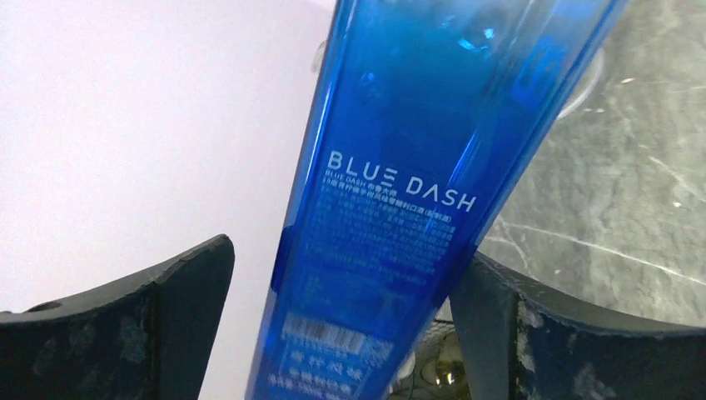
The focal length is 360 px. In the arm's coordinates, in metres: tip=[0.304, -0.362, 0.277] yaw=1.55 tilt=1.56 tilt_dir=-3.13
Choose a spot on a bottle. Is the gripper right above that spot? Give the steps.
Bottle: at (449, 75)
Spot straight below the gripper: (681, 339)
Gap right in the image ≈ 0.084 m (measured parallel to the ground, though from here the point appears left of the landing spot)
Gap up in the image ≈ 0.002 m
Image right, in the arm's axes = (cos(yaw), sin(yaw)) = (cos(1.55), sin(1.55)) = (0.021, 1.000)
Image up, in the arm's axes = (-sin(yaw), cos(yaw)) = (-1.000, 0.021)
Move = gap right × image right + gap up × image up = 0.084 × (0.021, 1.000) + 0.002 × (-1.000, 0.021) = (0.000, 0.084) m
Target = tip + move = (0.304, -0.362) + (0.000, 0.084) = (0.304, -0.278) m
Distance to move = √(0.000² + 0.084²) = 0.084 m
Lined up (within 0.02 m)? 0.084 ≥ 0.02, so no
